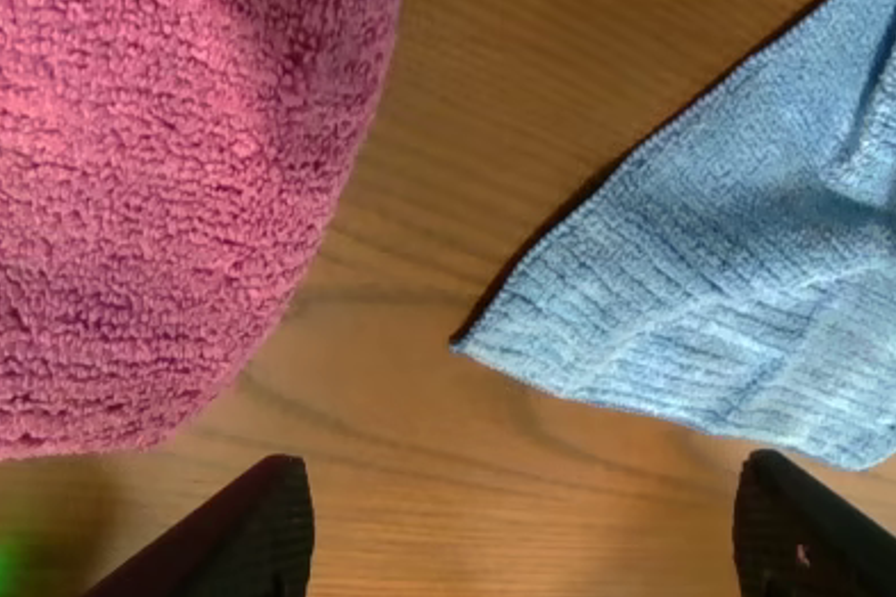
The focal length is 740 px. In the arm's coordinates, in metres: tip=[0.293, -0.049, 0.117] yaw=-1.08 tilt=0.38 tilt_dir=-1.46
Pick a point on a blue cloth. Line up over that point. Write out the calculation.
Blue cloth: pixel (710, 306)
Spot straight below the gripper: (337, 96)
Gap right in the picture ≈ 0.132 m
Gap up in the picture ≈ -0.106 m
Picture right, in the arm's axes = (cos(yaw), sin(yaw)) = (cos(-1.08), sin(-1.08)) = (0.471, -0.882)
Picture up, in the arm's axes = (-sin(yaw), cos(yaw)) = (0.882, 0.471)
Move = gap right × picture right + gap up × picture up = 0.132 × (0.471, -0.882) + (-0.106) × (0.882, 0.471) = (-0.031, -0.166) m
Goal = tip + move = (0.293, -0.049) + (-0.031, -0.166) = (0.262, -0.215) m
Length of the move = √((-0.031)² + (-0.166)²) = 0.169 m
Lined up already (within 0.02 m)? 0.169 ≥ 0.02, so no
